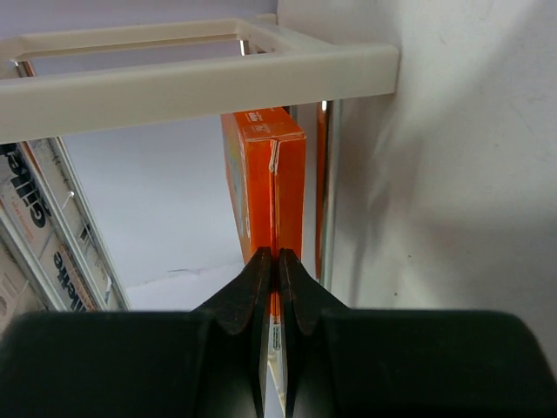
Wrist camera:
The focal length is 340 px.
is point (312,53) closer than 30 cm to the camera
Write 1 for yes and 0 for no.
1
What's the camera depth reading for point (156,117)? Round it.
12 cm or so.
Which one is more distant from the lens: point (503,397) or point (480,273)?
Point (480,273) is more distant.
Point (503,397) is how far from point (288,194)? Round it.
It's about 11 cm.
